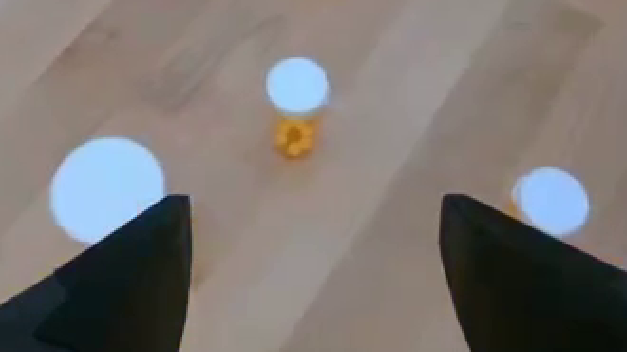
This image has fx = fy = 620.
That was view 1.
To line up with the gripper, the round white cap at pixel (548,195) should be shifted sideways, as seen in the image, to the left.
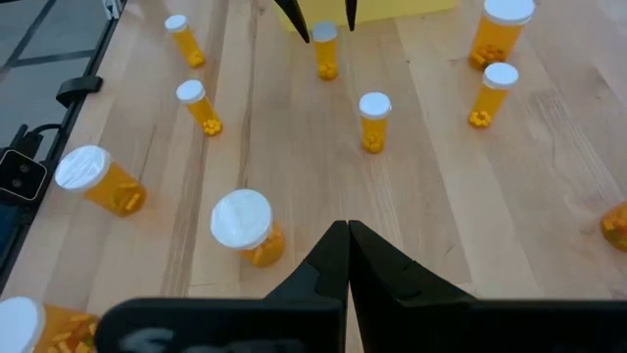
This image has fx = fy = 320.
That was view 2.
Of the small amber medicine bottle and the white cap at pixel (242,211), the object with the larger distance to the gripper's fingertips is the small amber medicine bottle.
